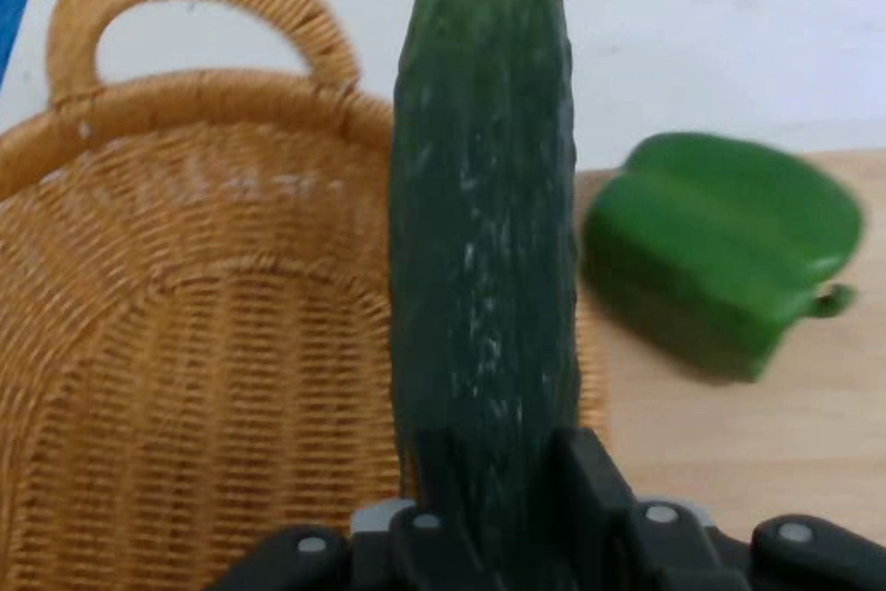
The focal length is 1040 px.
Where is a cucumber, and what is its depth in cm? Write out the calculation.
Position in the image: (483, 248)
Edges: (393, 308), (573, 301)
Apparent size = sqrt((573 - 393)^2 + (308 - 301)^2) = 180 px
Real size: about 3.4 cm
Distance from the camera = focal length * real size / apparent size = 1040 * 3.4 / 180 = 19.6 cm
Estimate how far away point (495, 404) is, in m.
0.186
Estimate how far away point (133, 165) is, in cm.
39.5
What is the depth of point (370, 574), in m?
0.149
